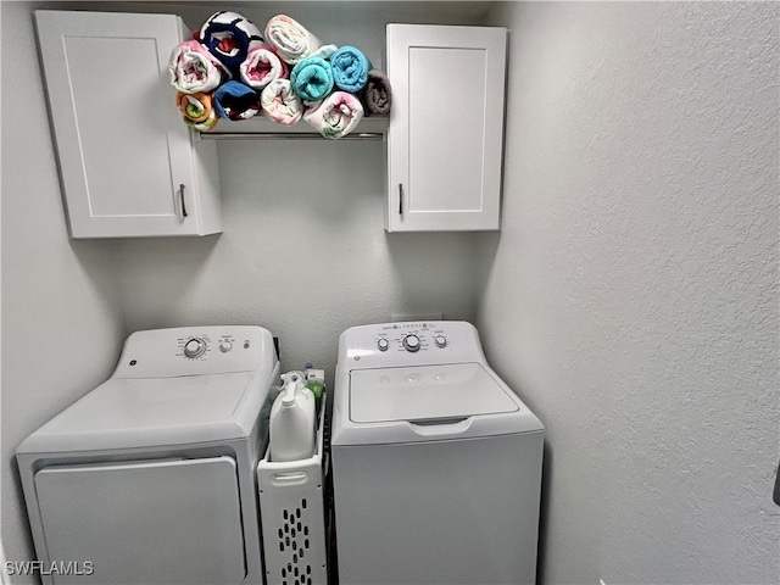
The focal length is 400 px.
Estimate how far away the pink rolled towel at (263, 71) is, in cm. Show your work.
Edges: (241, 79), (280, 58)
Real size ≈ 15.7 cm
Apparent size = √((280 - 241)² + (79 - 58)²) = 44 px
Depth = focal length · real size / apparent size = 400 · 15.7 / 44 = 142.7 cm
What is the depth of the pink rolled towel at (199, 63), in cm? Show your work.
Edges: (168, 71), (228, 71)
Real size ≈ 19.8 cm
Apparent size = 228 - 168 = 60 px
Depth = focal length · real size / apparent size = 400 · 19.8 / 60 = 132.0 cm
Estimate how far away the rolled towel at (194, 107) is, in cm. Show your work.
Edges: (177, 108), (214, 108)
Real size ≈ 12.8 cm
Apparent size = 214 - 177 = 37 px
Depth = focal length · real size / apparent size = 400 · 12.8 / 37 = 138.4 cm
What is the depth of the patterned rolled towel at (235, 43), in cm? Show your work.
Edges: (205, 21), (246, 59)
Real size ≈ 19.3 cm
Apparent size = √((246 - 205)² + (59 - 21)²) = 56 px
Depth = focal length · real size / apparent size = 400 · 19.3 / 56 = 137.9 cm
